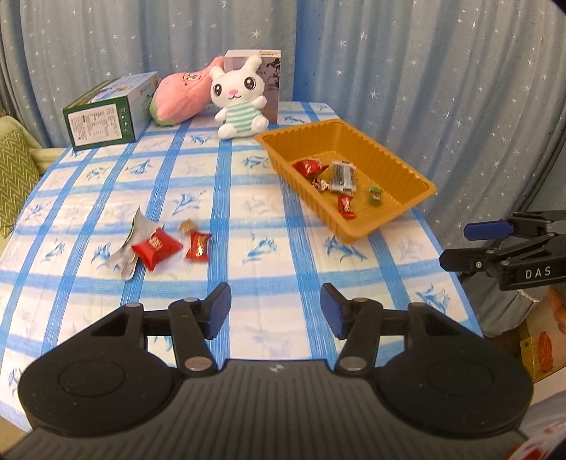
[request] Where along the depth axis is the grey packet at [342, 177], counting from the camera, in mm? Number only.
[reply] 456
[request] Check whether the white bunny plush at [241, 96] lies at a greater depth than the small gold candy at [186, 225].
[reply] Yes
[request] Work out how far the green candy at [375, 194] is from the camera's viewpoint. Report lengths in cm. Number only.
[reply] 44.2
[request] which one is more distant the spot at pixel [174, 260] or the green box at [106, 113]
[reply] green box at [106, 113]
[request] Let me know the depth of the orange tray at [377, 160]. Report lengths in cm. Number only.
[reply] 47.3
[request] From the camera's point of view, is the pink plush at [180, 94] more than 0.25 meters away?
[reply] Yes
